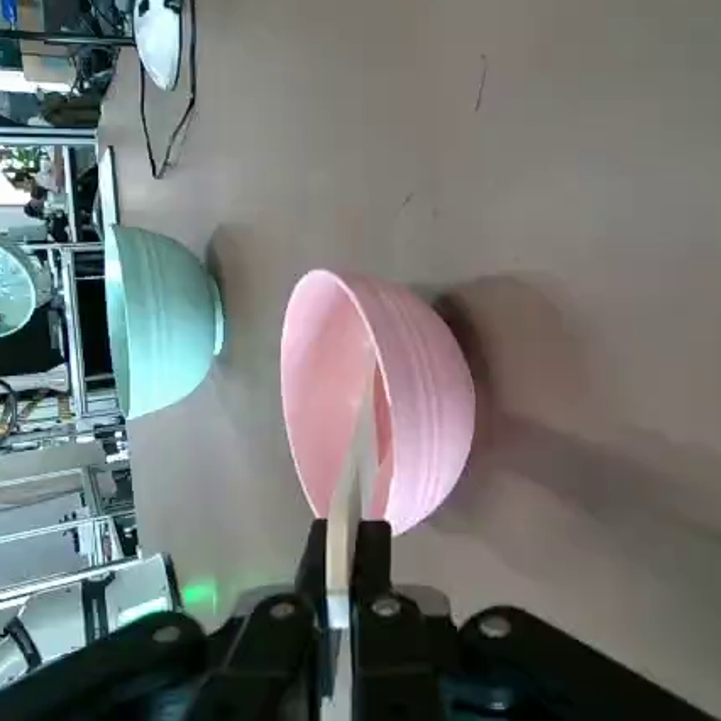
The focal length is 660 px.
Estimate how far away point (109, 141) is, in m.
1.468
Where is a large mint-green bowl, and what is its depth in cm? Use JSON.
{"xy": [165, 313], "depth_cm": 59.4}
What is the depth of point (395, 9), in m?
0.313
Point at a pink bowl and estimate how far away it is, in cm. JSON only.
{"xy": [417, 449], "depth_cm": 23.4}
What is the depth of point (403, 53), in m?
0.309
